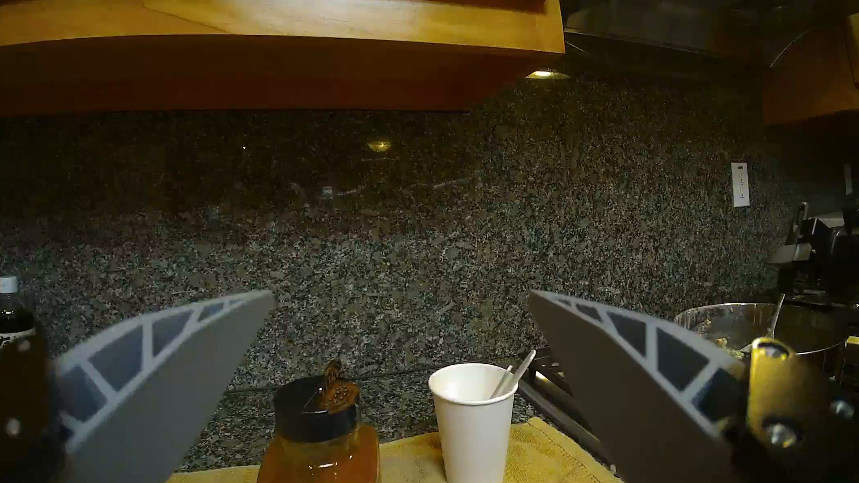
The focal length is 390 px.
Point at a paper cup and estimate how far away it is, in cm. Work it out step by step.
Position in the image: (473, 419)
Edges: (439, 434), (510, 421)
Span in the image = sqrt((510 - 439)**2 + (434 - 421)**2) = 72 px
Actual span ~ 6.8 cm
Depth = focal length * actual span / span in the image = 390 * 6.8 / 72 = 36.8 cm
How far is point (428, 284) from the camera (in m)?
0.684
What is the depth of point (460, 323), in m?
0.693
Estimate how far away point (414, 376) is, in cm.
64.4
